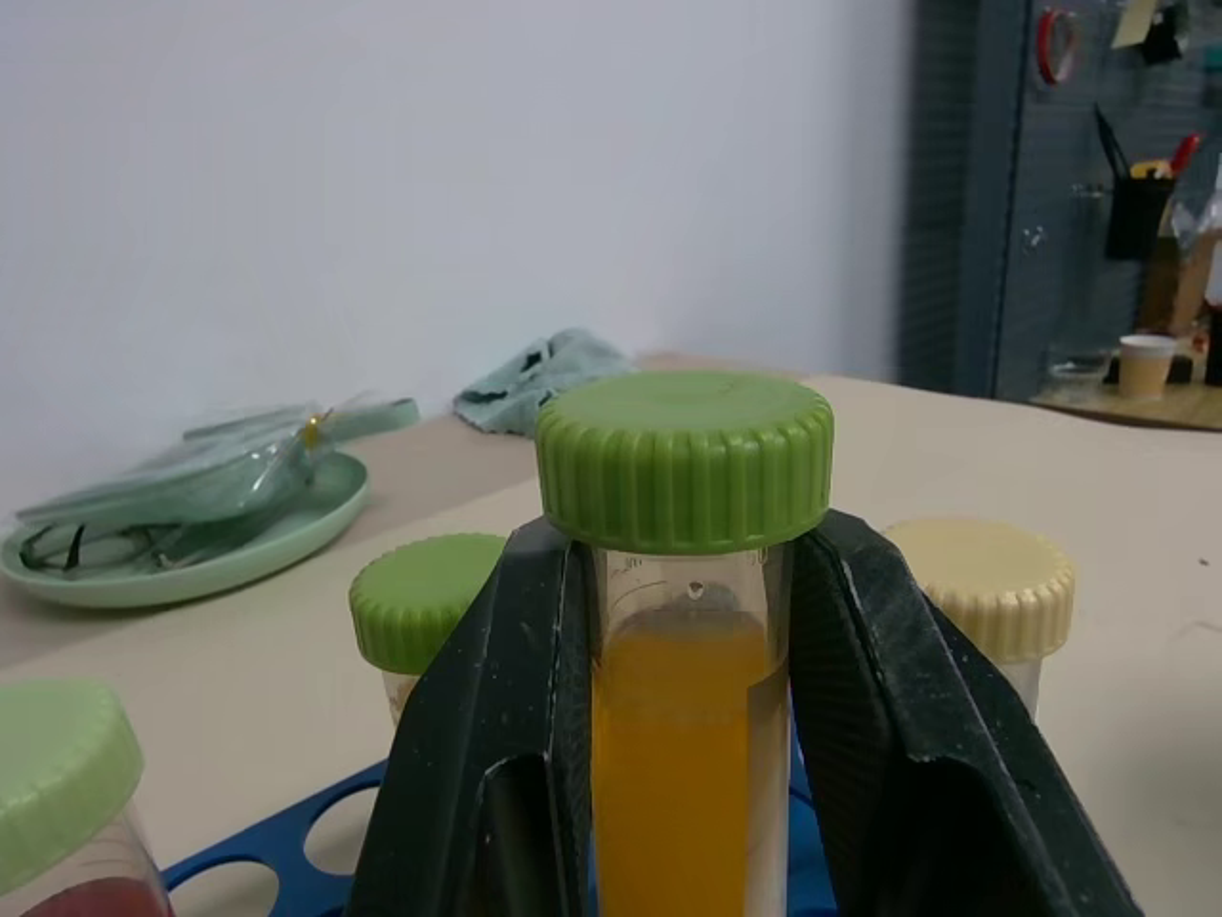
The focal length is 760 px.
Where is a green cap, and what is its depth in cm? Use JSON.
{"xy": [659, 463], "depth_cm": 6.8}
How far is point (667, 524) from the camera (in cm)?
7.0
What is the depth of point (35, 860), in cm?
9.8
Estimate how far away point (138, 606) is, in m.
0.371
